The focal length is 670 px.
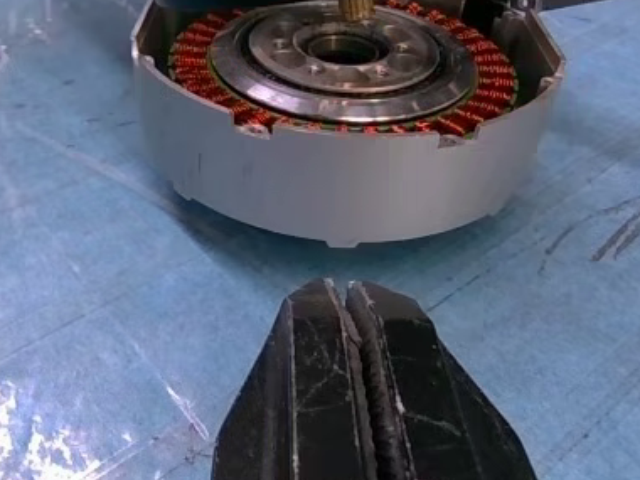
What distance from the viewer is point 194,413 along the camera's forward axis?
11.5cm

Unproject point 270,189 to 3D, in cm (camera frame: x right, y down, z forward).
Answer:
(-0.9, -0.9, 12.0)

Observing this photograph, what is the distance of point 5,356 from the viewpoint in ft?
0.39

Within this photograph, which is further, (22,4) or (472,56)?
(22,4)

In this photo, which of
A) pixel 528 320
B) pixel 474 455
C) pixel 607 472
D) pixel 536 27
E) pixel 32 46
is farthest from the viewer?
pixel 32 46

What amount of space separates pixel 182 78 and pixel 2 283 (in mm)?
57

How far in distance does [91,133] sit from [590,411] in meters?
0.14

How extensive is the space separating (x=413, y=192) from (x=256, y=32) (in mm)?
54

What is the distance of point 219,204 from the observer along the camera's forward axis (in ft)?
0.41

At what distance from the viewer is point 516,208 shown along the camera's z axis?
0.512 feet

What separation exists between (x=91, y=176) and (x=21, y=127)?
0.03 meters

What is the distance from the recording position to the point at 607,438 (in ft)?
0.38

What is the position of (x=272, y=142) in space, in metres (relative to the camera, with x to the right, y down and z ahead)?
(-0.008, -0.017, 0.115)

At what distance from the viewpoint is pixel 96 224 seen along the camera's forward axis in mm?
148

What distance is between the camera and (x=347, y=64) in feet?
0.44

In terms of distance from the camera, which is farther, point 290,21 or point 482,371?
point 290,21

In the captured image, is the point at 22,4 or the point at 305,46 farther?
the point at 22,4

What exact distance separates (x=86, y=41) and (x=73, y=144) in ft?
0.20

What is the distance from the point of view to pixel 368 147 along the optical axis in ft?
0.38

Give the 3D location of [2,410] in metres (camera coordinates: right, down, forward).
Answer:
(-0.056, 0.030, 0.112)

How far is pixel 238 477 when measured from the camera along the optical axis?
2.47 inches

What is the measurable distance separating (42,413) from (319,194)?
6.2 cm

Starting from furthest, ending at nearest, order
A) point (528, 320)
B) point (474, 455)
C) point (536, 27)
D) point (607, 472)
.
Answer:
1. point (536, 27)
2. point (528, 320)
3. point (607, 472)
4. point (474, 455)
